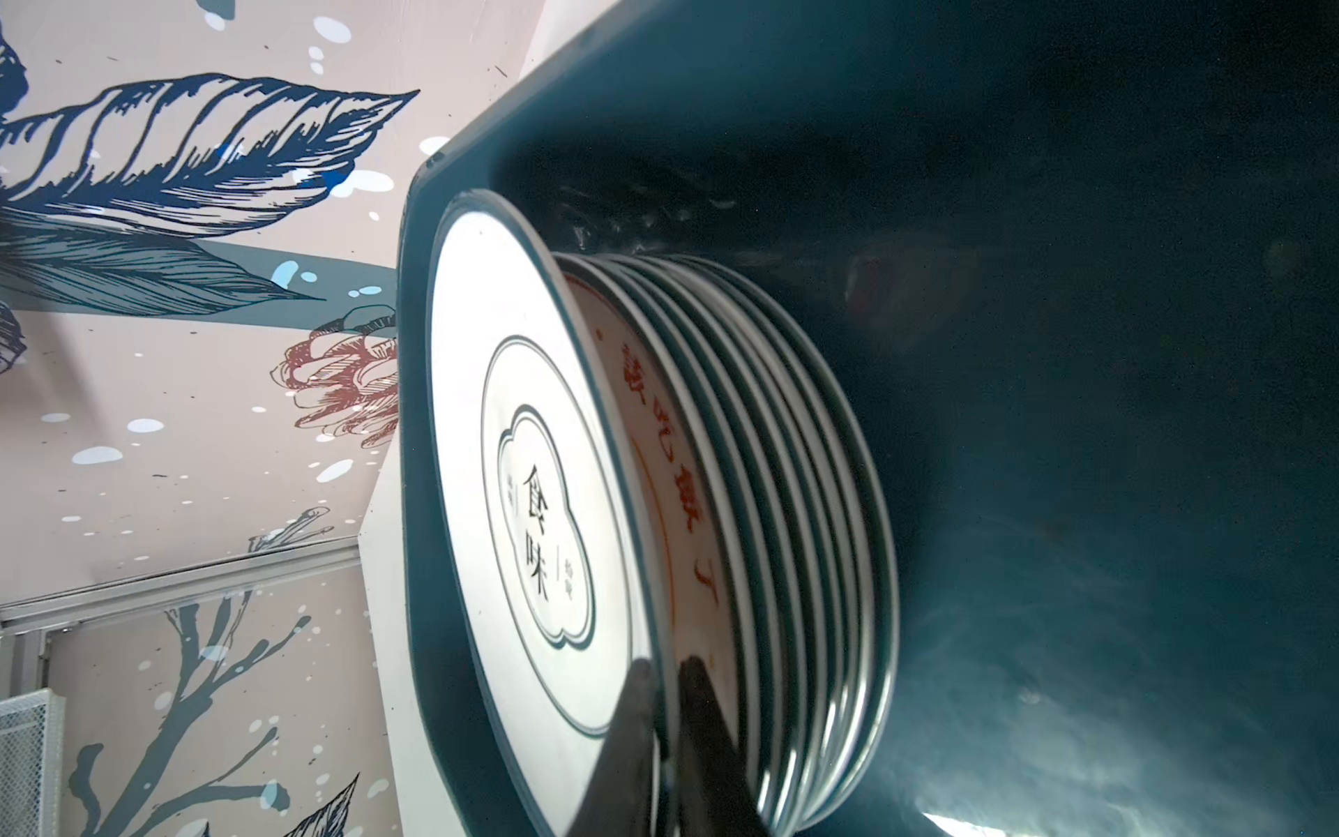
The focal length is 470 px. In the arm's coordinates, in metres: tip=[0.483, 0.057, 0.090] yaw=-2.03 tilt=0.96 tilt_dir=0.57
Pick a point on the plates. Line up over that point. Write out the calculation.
Plates: pixel (551, 508)
Going straight down, the gripper lands at: (838, 591)
Error right in the image ≈ -0.058 m
Error up in the image ≈ 0.022 m
Image right, in the arm's axes = (cos(yaw), sin(yaw)) = (cos(-2.03), sin(-2.03)) = (-0.443, -0.896)
Image up, in the arm's axes = (-sin(yaw), cos(yaw)) = (0.896, -0.443)
Move = error right × image right + error up × image up = -0.058 × (-0.443, -0.896) + 0.022 × (0.896, -0.443) = (0.045, 0.042) m
Goal = tip + move = (0.483, 0.057) + (0.045, 0.042) = (0.528, 0.099) m
Length of the move = √(0.045² + 0.042²) = 0.062 m
Lined up to begin with (within 0.02 m)? 0.062 ≥ 0.02, so no
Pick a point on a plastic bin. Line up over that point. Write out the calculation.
Plastic bin: pixel (1086, 363)
Going straight down, the gripper lands at: (838, 591)
Error right in the image ≈ 0.053 m
Error up in the image ≈ 0.060 m
Image right, in the arm's axes = (cos(yaw), sin(yaw)) = (cos(-2.03), sin(-2.03)) = (-0.443, -0.896)
Image up, in the arm's axes = (-sin(yaw), cos(yaw)) = (0.896, -0.443)
Move = error right × image right + error up × image up = 0.053 × (-0.443, -0.896) + 0.060 × (0.896, -0.443) = (0.030, -0.074) m
Goal = tip + move = (0.483, 0.057) + (0.030, -0.074) = (0.513, -0.017) m
Length of the move = √(0.030² + (-0.074)²) = 0.080 m
Lined up to begin with (within 0.02 m)? 0.080 ≥ 0.02, so no
